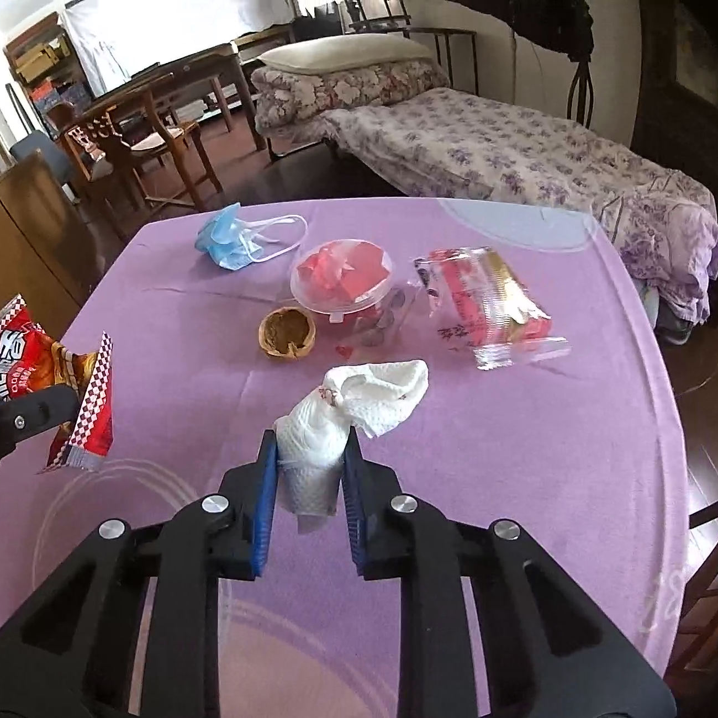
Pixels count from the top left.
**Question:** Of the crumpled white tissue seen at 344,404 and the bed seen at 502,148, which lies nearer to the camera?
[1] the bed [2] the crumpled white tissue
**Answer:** 2

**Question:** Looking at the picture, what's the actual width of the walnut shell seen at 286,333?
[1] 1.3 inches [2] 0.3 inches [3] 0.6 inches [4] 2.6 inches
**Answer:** 1

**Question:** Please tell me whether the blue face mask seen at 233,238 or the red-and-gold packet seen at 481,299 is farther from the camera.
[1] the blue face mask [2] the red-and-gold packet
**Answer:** 1

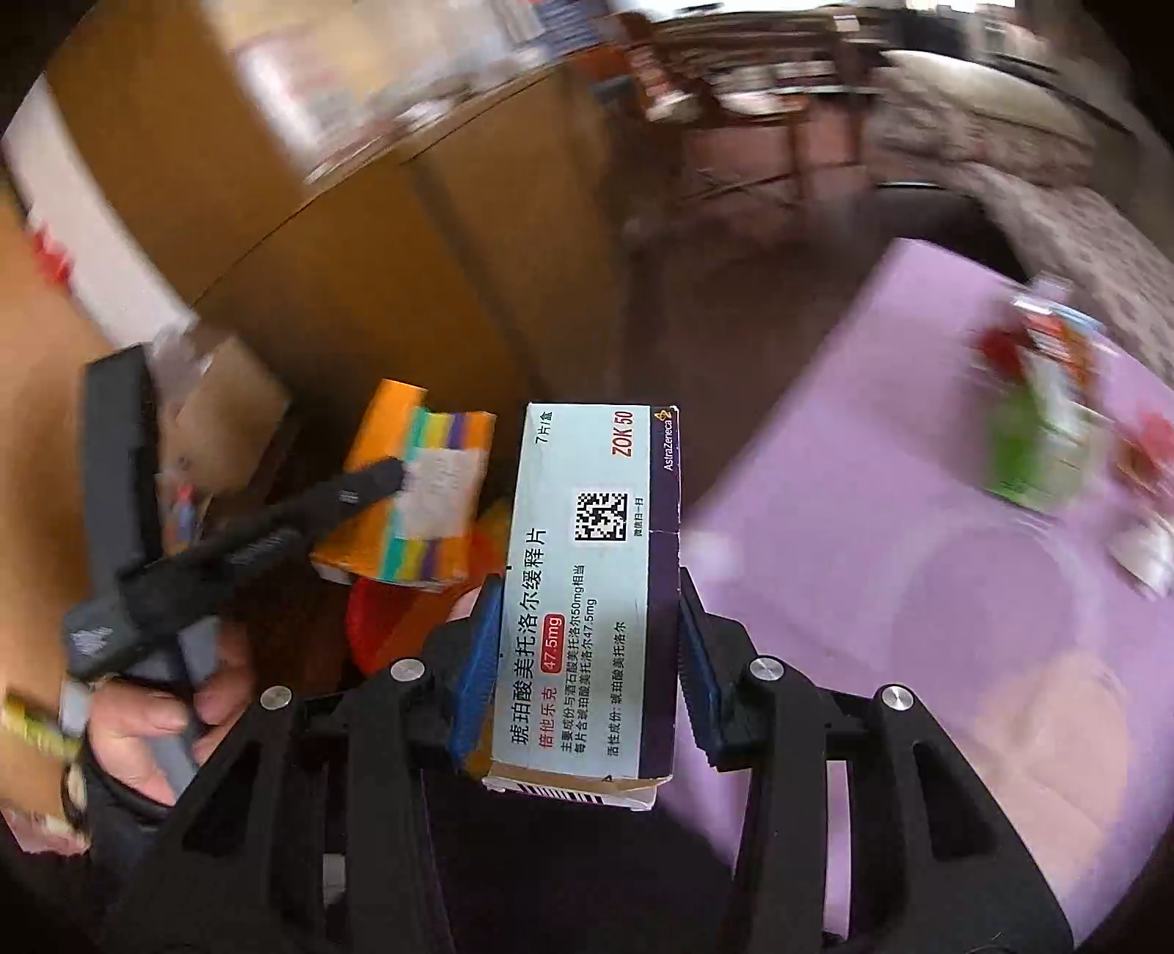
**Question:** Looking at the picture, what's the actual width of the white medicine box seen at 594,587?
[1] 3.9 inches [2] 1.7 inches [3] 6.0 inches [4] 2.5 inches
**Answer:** 2

